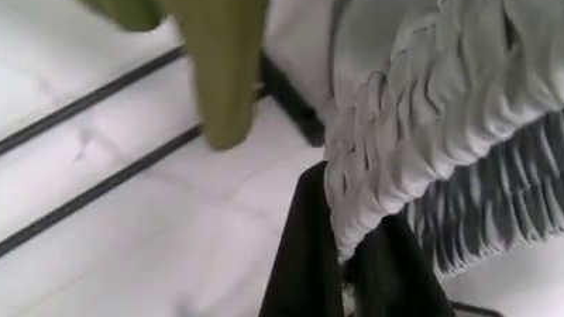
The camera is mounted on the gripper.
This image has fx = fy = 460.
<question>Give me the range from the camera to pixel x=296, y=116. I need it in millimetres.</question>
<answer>Depth: 804 millimetres.</answer>
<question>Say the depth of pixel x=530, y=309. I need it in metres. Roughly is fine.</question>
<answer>0.77 metres or so.</answer>
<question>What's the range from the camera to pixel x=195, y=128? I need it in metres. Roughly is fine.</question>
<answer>The camera is 0.78 metres from pixel x=195, y=128.</answer>
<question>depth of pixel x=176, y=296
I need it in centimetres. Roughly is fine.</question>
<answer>It's 69 centimetres away.</answer>
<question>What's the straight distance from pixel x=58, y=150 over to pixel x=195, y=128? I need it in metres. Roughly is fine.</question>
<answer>I'd say 0.22 metres.</answer>
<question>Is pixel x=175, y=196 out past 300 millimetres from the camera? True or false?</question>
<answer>true</answer>
